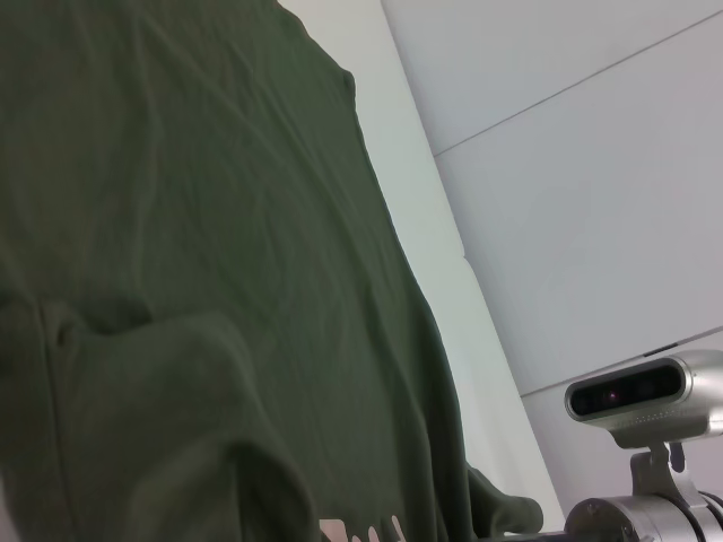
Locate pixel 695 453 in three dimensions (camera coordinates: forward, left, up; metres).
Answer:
(0.816, -0.400, -0.209)

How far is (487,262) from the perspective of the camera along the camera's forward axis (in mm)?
973

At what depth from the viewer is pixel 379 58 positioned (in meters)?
0.94

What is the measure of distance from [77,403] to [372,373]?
0.29m

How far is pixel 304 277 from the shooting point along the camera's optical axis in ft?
1.46

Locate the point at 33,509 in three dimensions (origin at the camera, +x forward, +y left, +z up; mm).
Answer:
(203, 94, -68)

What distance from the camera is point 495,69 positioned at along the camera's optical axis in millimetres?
1020

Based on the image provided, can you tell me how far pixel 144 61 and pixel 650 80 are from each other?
0.76 meters

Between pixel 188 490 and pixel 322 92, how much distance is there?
1.575 feet

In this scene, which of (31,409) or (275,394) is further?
(275,394)

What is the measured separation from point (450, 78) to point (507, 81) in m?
0.09

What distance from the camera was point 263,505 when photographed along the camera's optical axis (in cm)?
24.8

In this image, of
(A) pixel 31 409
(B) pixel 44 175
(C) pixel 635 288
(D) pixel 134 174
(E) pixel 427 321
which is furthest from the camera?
(C) pixel 635 288

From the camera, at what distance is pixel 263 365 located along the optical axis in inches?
14.17

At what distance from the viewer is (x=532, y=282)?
0.94 m

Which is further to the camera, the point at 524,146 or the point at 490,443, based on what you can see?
the point at 524,146

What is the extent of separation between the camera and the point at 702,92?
0.89 m

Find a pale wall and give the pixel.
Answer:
(588, 171)
